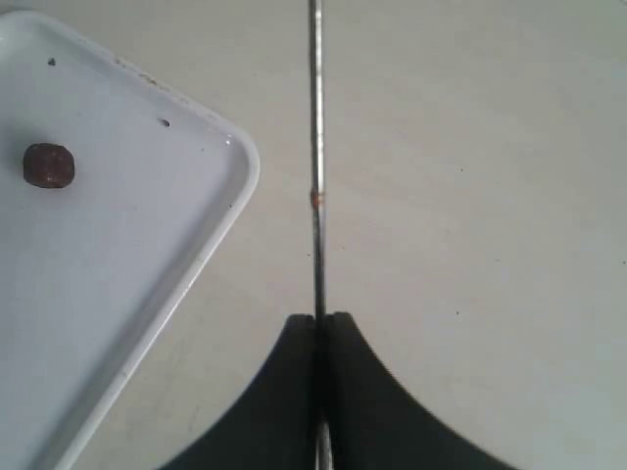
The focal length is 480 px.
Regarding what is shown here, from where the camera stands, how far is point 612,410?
0.258m

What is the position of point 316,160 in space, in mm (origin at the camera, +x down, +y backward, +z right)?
(-33, -288, 3)

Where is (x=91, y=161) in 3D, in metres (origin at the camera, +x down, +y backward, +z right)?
(-0.032, -0.281, -0.128)

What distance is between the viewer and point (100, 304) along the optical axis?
0.262 m

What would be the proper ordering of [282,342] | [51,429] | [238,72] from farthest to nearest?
[238,72] → [51,429] → [282,342]

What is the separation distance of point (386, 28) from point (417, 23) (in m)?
0.021

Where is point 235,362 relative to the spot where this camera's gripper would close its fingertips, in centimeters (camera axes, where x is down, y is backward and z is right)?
(4.5, -13.8, -4.2)

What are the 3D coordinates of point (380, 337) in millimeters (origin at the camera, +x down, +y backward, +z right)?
(66, -264, 37)

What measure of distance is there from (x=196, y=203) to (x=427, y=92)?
15.7 cm

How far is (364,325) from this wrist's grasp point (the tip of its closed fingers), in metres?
0.150

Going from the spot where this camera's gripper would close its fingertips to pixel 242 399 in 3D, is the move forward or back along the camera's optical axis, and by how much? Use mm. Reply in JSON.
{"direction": "back", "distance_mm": 39}

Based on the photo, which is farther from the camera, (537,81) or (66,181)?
(537,81)

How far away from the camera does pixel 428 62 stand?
0.307 m

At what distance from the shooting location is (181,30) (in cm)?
30.7

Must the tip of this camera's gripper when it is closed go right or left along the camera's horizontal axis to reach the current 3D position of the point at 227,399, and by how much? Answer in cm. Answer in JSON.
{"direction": "left", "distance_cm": 4.6}

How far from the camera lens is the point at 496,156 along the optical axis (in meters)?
0.292

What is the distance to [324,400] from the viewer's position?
0.359 feet

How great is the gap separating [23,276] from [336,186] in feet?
0.588

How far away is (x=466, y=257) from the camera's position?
0.277 m

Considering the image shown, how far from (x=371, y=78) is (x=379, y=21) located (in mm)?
42

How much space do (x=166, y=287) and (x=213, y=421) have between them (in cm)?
7.4

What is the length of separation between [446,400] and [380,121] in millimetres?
163

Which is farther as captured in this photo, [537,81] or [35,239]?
[537,81]

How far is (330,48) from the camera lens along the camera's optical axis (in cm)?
30.7

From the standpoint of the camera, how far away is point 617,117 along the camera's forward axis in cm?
30.2

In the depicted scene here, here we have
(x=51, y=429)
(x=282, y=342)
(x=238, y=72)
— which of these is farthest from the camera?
(x=238, y=72)

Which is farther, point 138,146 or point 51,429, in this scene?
point 138,146
